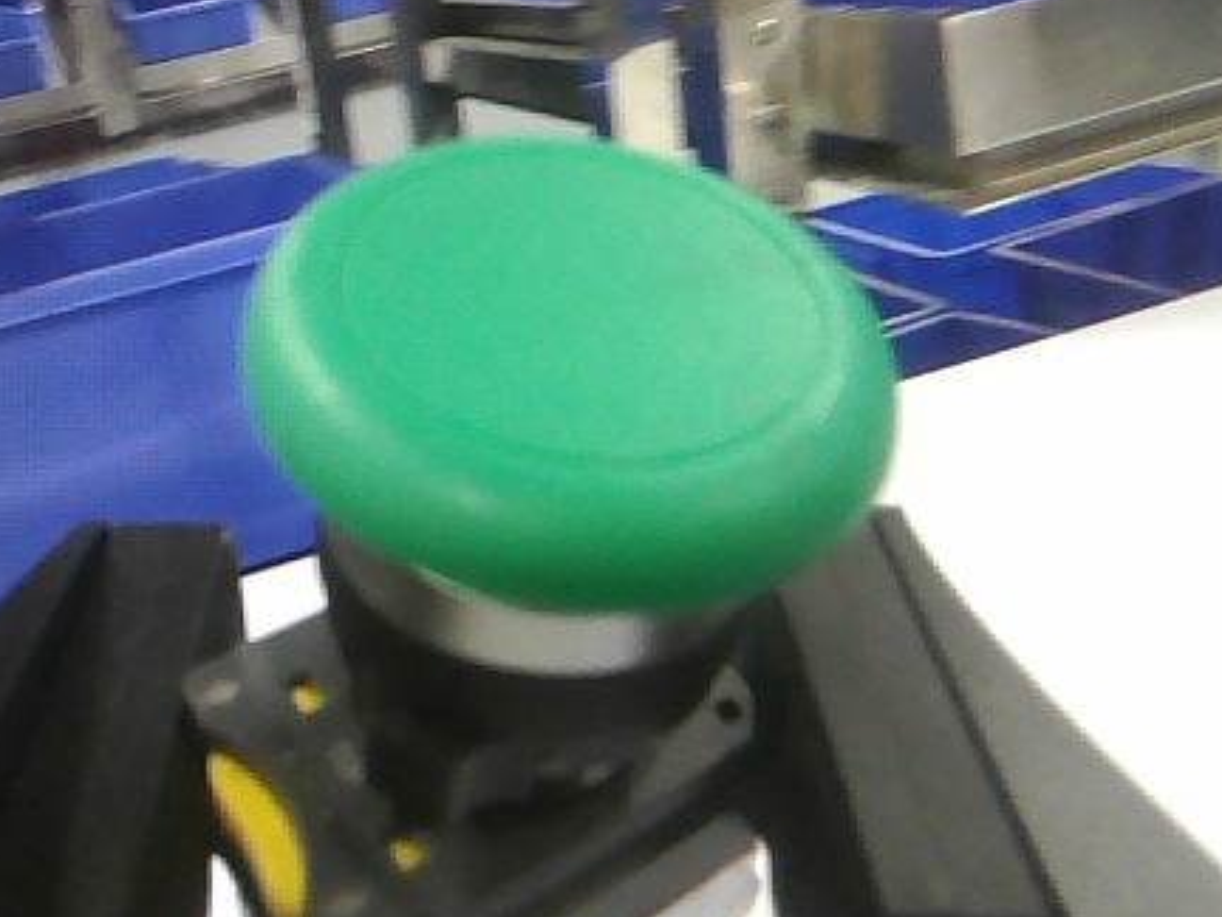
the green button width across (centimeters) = 3.6
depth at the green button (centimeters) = 7.4
